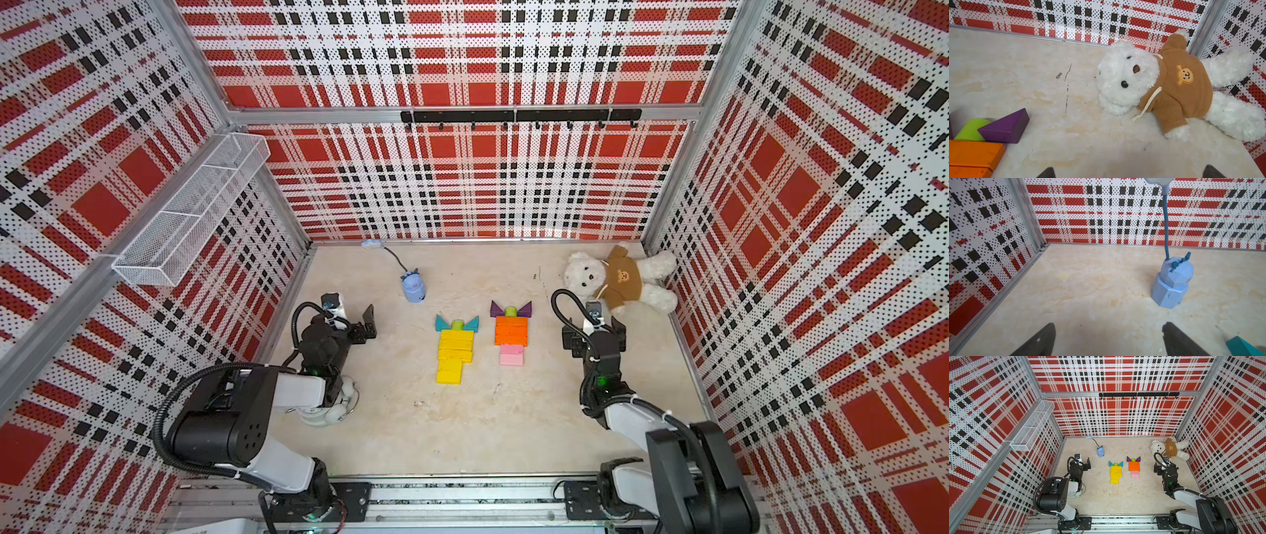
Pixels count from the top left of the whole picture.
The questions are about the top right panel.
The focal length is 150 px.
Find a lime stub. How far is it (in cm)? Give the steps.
Pixel: (972, 130)
Endpoints: (971, 141), (973, 118)
Apparent size = √((973 − 971)² + (141 − 118)²) = 23 px
Real size ≈ 3.3 cm
Distance from the camera = focal length × real size ÷ apparent size = 150 × 3.3 ÷ 23 = 21.5 cm
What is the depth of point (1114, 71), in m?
0.264
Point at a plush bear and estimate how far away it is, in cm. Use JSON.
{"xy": [1165, 84], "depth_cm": 26.6}
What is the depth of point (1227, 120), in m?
0.269
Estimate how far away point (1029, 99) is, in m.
0.277
